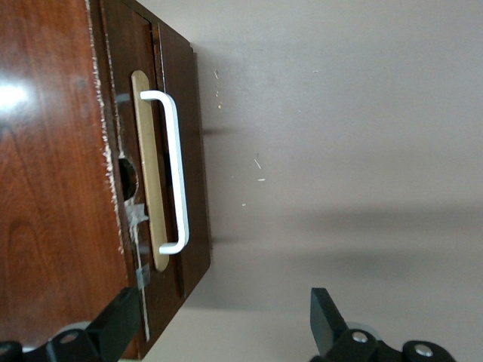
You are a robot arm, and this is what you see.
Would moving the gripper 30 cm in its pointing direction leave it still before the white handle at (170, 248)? no
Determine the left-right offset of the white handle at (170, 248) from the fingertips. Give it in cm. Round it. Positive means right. -6
